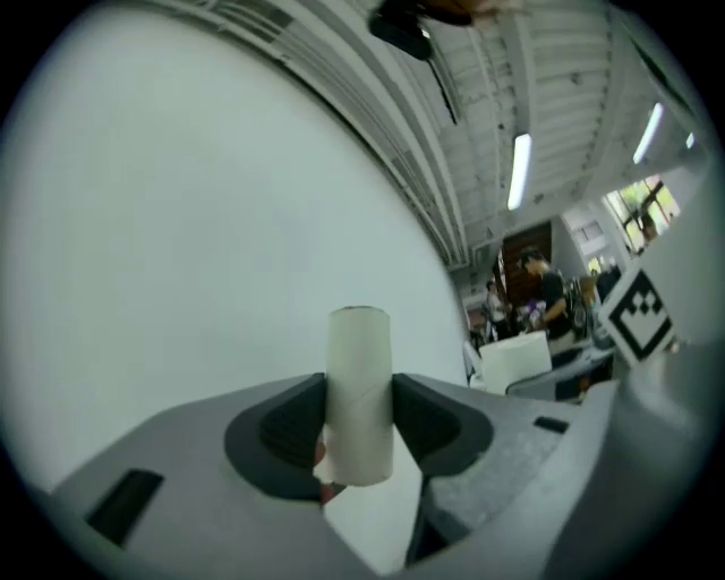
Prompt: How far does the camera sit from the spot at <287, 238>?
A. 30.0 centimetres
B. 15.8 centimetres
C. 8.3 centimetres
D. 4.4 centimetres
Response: A.

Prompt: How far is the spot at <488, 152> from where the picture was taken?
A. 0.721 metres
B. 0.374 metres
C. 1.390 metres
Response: C.

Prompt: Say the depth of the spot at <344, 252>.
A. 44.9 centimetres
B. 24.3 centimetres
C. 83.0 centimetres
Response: A.

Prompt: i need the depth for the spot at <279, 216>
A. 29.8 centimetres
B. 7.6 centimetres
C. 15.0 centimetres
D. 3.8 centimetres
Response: A.

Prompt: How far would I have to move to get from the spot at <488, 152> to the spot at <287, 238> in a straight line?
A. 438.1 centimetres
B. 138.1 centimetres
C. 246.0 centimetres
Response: C.

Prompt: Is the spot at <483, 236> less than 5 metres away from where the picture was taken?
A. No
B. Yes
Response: B.

